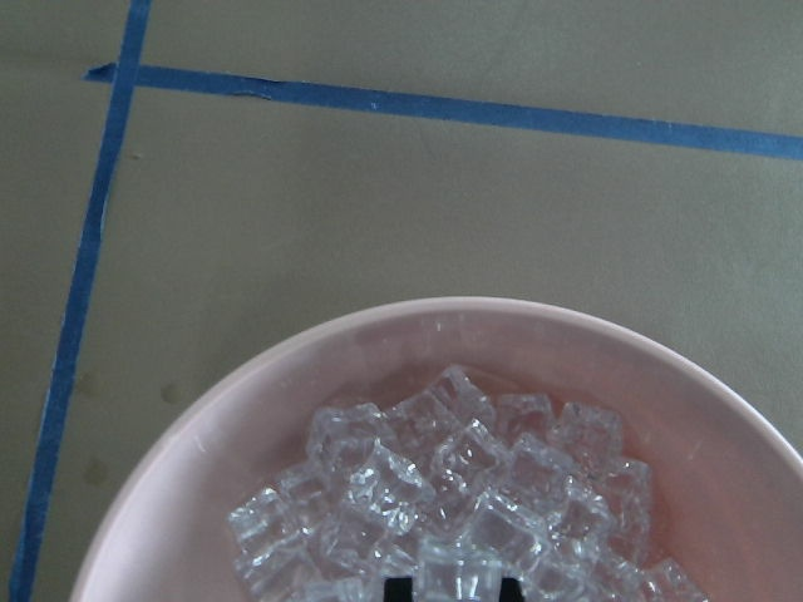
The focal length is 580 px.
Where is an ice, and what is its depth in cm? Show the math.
Location: (467, 582)
Opposite edges: (419, 570), (501, 570)
Size in the image = 501 - 419 = 82 px
Physical size ≈ 2.5 cm
Distance from the camera = focal length * physical size / size in the image = 580 * 2.5 / 82 = 17.7 cm
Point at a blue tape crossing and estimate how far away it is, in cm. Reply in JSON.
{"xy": [63, 376], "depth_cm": 24.9}
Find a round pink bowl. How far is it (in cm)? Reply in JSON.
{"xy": [729, 475], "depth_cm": 16.2}
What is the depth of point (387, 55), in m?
0.260
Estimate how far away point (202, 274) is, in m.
0.252
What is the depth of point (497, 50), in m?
0.259
